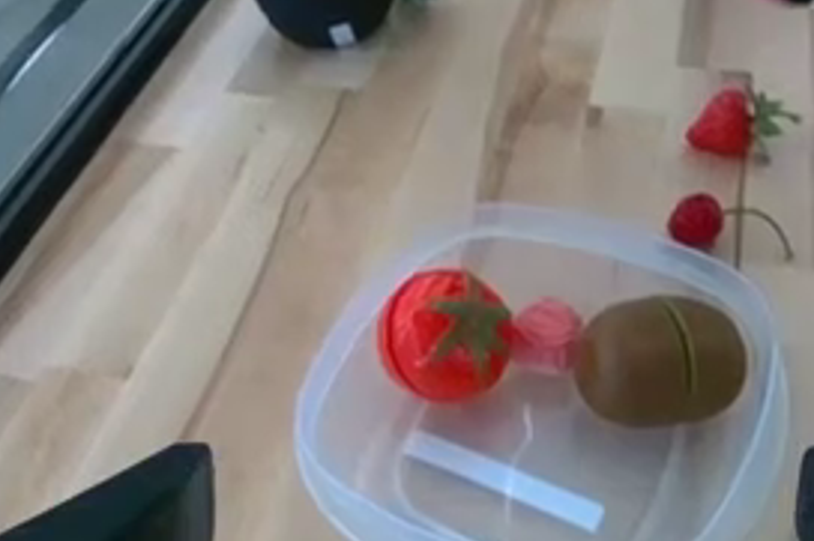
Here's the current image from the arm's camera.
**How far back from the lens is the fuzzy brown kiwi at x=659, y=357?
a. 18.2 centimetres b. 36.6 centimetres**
b.

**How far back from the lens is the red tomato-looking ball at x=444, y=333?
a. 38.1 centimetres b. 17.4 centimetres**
a.

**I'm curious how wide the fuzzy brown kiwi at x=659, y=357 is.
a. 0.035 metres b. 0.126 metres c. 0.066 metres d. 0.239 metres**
c.

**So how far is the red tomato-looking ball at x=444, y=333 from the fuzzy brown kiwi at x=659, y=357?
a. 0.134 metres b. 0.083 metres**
b.

